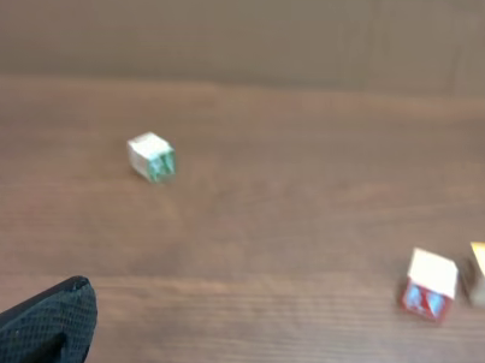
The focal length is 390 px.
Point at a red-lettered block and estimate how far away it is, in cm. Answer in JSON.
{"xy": [431, 285], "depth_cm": 26.3}
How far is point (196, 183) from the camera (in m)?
0.387
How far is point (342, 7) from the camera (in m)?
0.557
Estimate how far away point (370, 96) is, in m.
0.594
